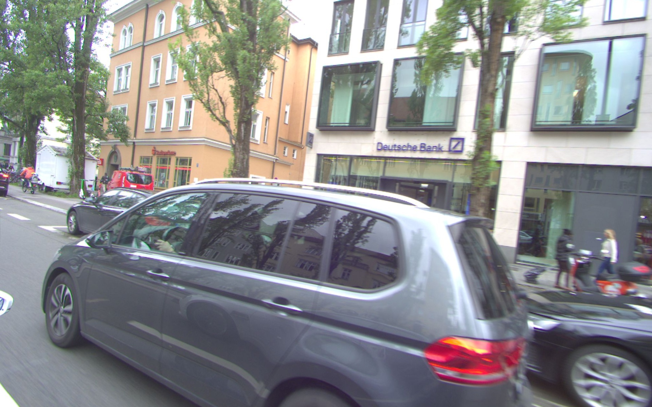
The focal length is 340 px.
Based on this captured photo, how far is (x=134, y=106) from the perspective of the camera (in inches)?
1189

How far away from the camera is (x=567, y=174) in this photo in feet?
41.5

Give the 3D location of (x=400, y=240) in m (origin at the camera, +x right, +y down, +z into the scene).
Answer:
(0.38, 0.14, 1.72)

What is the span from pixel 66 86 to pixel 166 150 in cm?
891

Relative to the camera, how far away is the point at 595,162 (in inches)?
481

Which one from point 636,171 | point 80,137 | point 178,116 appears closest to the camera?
point 636,171

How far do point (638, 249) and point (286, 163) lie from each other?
24.4 metres

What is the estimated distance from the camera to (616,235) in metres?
9.69

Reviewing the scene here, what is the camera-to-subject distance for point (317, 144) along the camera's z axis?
57.8 ft

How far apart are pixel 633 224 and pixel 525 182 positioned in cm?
358

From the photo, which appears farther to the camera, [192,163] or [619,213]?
[192,163]

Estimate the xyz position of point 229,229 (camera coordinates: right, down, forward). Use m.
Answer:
(-0.63, 0.10, 2.15)

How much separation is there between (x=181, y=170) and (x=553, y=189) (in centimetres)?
2461

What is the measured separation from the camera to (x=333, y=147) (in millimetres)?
17168

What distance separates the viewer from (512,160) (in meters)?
13.4

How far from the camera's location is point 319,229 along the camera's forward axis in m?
1.81

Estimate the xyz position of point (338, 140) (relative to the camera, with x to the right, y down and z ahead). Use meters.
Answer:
(0.57, -3.52, 17.06)

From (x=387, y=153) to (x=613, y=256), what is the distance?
910 cm

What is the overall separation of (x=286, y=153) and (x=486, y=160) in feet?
93.6

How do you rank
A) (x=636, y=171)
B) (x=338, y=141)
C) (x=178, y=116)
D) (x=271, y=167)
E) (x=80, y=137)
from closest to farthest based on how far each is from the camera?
1. (x=636, y=171)
2. (x=338, y=141)
3. (x=80, y=137)
4. (x=178, y=116)
5. (x=271, y=167)

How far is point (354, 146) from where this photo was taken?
16661 millimetres

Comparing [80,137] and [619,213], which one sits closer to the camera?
[619,213]

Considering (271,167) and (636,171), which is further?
(271,167)
